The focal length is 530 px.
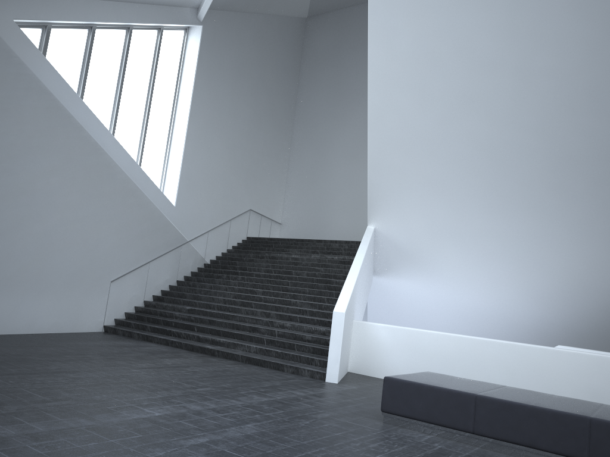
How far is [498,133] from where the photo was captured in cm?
1071

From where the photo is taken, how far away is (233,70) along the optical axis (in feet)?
61.9

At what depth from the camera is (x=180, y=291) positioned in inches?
617

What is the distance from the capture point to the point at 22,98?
1061cm

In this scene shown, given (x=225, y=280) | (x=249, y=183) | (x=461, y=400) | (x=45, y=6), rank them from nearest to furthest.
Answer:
(x=461, y=400) < (x=45, y=6) < (x=225, y=280) < (x=249, y=183)

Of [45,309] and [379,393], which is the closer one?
[379,393]

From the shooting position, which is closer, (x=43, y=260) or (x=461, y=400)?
(x=461, y=400)

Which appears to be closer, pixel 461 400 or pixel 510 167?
pixel 461 400

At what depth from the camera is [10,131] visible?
1040 cm

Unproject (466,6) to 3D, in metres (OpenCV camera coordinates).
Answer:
(2.88, -3.96, 9.40)

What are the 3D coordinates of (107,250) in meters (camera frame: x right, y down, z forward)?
(-4.96, 0.56, 13.27)

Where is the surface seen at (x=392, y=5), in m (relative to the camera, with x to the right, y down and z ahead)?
(1.71, -4.36, 10.30)

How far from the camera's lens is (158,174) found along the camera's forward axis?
16.1 m

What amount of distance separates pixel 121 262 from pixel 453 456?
10.6 meters

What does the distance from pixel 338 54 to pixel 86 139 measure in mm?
14577

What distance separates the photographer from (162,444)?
4.63 meters

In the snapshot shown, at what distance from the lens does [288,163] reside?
24.4 metres

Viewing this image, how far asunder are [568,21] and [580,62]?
731mm

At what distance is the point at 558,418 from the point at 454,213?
790 centimetres

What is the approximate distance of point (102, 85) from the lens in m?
13.5

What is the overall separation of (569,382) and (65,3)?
1245 cm

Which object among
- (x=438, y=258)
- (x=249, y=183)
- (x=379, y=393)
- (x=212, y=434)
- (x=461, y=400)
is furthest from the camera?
(x=249, y=183)

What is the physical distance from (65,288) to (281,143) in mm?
13302
